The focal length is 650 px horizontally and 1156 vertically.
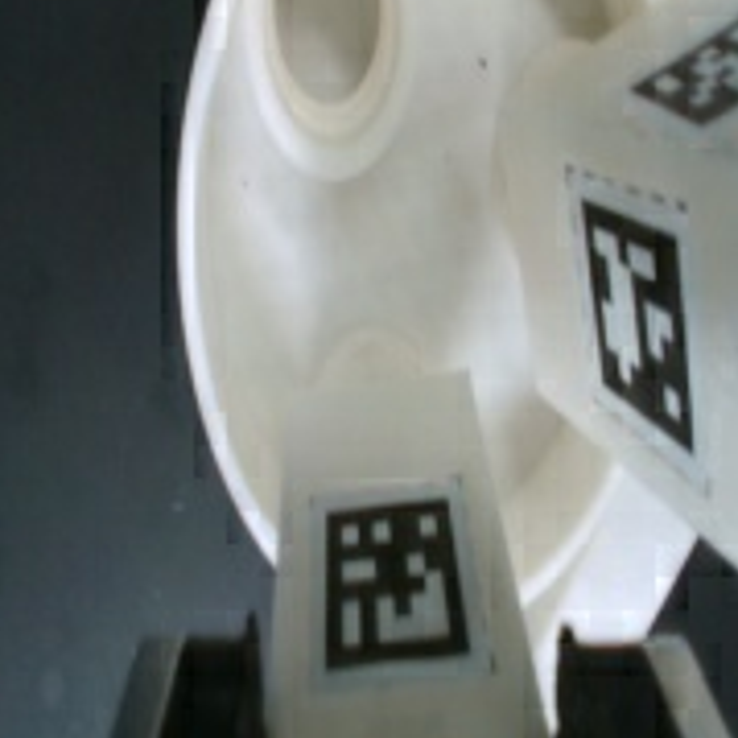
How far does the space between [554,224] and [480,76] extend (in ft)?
0.102

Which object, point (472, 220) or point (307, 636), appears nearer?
point (307, 636)

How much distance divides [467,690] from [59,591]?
0.133 m

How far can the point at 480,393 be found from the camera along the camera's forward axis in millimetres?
157

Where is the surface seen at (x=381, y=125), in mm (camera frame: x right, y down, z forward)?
(3, -30, 143)

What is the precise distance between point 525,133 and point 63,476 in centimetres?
11.9

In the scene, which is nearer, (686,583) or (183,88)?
(183,88)

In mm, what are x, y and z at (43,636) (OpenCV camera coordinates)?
(-85, 39, 171)

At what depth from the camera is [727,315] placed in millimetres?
85

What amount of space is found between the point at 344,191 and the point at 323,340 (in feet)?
0.066

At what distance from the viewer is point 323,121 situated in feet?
0.463

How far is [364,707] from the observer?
72 millimetres

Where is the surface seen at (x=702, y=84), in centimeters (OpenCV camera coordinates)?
(4.9, -2.4, 9.6)

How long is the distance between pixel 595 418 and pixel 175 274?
3.78 inches

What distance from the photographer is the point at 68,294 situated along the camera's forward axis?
15.3 centimetres

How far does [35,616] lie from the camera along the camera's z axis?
0.556ft

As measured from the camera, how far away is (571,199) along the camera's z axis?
11.6 centimetres

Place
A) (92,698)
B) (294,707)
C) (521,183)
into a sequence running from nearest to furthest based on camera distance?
(294,707) < (521,183) < (92,698)

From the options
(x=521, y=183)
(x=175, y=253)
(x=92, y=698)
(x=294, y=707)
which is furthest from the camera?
(x=92, y=698)

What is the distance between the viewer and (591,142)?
109 mm

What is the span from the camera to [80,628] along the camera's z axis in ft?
0.563
